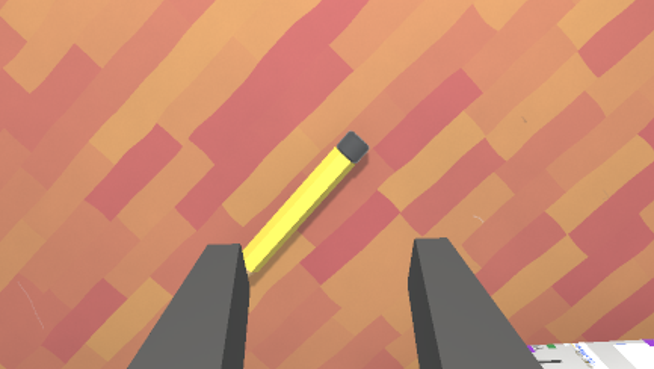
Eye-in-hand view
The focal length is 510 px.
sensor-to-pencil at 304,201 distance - 8 inches
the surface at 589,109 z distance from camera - 8 inches
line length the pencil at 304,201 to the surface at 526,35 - 4 inches
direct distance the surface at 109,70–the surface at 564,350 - 9 inches
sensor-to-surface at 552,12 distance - 8 inches
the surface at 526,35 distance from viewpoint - 8 inches
